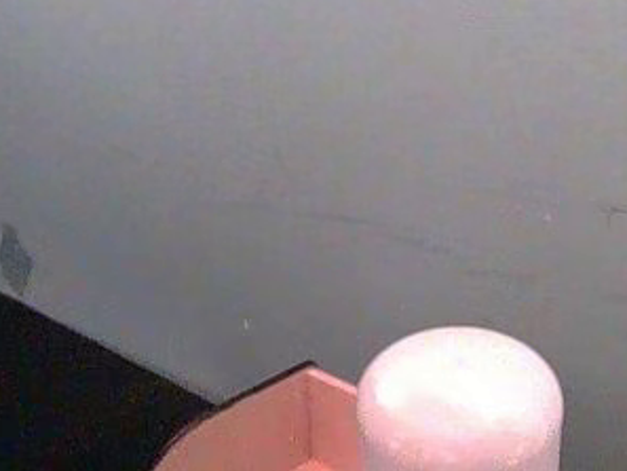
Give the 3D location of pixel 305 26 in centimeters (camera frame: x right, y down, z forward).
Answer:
(-0.3, -11.7, 48.4)

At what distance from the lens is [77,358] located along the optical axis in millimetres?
738

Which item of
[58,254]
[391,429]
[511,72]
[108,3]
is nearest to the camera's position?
[391,429]

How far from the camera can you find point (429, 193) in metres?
0.453

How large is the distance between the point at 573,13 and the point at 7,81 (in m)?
0.529

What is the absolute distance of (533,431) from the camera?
0.391 feet

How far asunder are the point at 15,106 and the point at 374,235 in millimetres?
398

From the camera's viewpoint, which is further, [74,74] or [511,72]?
[74,74]

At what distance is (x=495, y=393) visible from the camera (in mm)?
122

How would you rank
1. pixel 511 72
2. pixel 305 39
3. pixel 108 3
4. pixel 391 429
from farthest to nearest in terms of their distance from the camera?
pixel 108 3, pixel 305 39, pixel 511 72, pixel 391 429

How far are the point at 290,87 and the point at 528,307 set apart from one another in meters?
0.194

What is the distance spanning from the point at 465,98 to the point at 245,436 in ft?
0.653

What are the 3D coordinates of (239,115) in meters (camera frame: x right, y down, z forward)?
(-0.045, -0.076, 0.547)

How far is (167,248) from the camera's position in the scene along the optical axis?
0.650m

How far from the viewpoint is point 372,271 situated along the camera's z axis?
50.1 centimetres

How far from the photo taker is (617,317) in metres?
0.390

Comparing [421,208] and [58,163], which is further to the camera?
[58,163]

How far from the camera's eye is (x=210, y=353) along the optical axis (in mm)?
654

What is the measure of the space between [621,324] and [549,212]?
65mm

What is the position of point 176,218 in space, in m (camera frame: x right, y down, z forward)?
(-0.099, -0.011, 0.631)

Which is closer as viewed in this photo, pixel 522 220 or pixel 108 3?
pixel 522 220

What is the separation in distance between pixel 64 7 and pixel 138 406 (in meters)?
0.303

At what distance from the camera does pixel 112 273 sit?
0.721 meters
